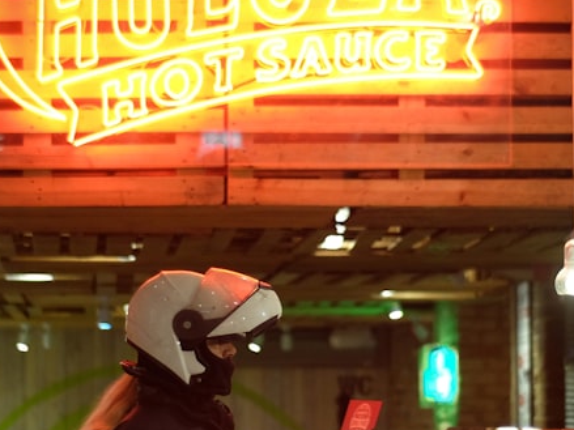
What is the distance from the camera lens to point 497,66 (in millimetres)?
8613

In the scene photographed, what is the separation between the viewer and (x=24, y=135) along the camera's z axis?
8441 millimetres

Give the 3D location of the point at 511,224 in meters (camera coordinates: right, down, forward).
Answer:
(1.22, 0.05, 9.43)

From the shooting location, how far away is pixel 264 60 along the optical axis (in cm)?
847

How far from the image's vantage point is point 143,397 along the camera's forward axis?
4782 mm

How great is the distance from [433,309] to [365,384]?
2436 mm

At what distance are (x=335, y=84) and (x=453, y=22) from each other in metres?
0.66

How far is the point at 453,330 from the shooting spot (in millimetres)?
17109

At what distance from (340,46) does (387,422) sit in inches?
478

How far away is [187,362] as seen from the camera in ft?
15.8

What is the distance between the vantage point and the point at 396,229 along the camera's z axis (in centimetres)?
991

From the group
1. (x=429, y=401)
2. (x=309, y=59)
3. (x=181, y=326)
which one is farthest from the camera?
(x=429, y=401)

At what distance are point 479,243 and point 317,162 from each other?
8.79 feet

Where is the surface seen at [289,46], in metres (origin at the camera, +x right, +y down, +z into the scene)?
(0.01, -0.82, 8.49)

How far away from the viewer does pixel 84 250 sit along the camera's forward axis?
11331mm

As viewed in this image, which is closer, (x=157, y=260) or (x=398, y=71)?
(x=398, y=71)

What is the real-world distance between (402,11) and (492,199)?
3.34ft

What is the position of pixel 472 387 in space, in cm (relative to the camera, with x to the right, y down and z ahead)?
(174, 162, 1633)

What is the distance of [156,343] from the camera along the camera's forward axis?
4.82 metres

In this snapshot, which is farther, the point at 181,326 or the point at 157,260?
the point at 157,260

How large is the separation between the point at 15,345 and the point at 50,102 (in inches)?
487

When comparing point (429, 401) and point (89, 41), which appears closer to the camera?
point (89, 41)

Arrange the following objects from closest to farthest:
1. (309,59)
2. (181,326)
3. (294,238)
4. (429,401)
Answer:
1. (181,326)
2. (309,59)
3. (294,238)
4. (429,401)
